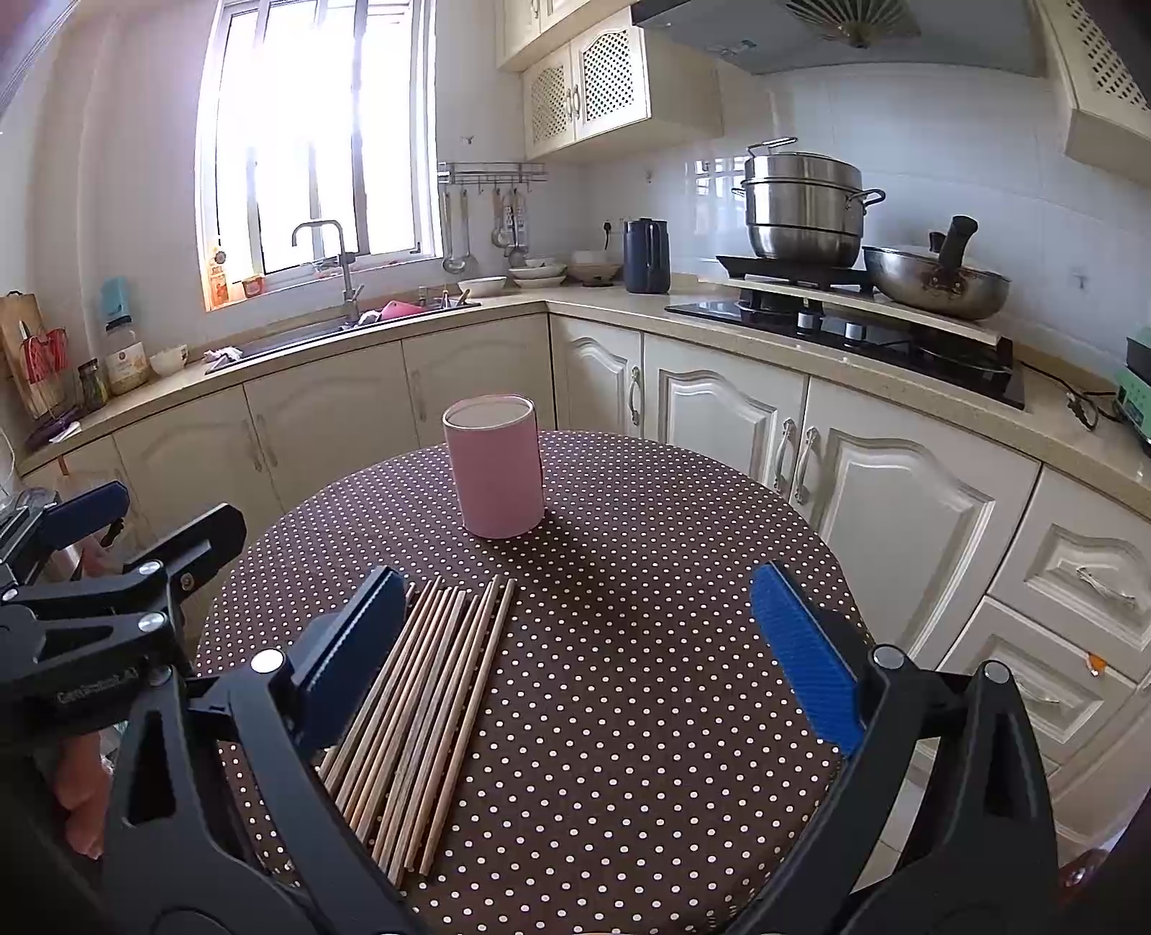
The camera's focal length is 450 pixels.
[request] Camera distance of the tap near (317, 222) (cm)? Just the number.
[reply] 111.9
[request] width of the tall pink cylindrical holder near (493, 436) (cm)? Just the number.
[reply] 7.9
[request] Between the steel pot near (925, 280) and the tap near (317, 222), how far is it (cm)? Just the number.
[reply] 159.1
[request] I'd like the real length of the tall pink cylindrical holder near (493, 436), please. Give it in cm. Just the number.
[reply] 13.7
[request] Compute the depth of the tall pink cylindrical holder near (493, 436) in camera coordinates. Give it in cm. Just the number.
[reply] 36.0
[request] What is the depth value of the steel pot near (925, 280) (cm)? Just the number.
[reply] 53.5
